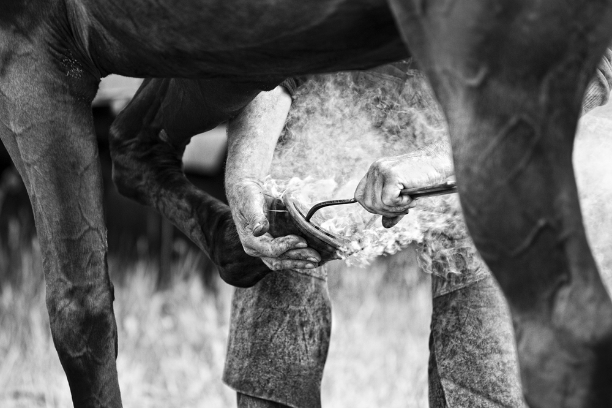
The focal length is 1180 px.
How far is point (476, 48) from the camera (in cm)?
155.4
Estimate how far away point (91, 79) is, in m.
2.074
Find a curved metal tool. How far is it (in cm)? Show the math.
Pixel: (410, 192)
Opposite edges: (308, 212), (456, 186)
Apparent size = sqrt((456 - 308)^2 + (212 - 186)^2) = 150 px
Actual size ≈ 24.0 cm
Depth = focal length * actual size / apparent size = 1180 * 24.0 / 150 = 188.8 cm
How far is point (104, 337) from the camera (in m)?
2.124
